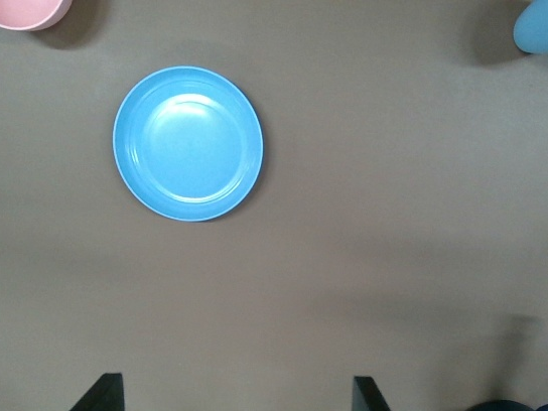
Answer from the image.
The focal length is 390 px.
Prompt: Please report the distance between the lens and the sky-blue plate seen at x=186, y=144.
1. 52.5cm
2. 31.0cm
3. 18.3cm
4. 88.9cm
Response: 1

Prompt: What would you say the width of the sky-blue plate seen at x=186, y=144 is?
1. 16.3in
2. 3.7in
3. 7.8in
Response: 3

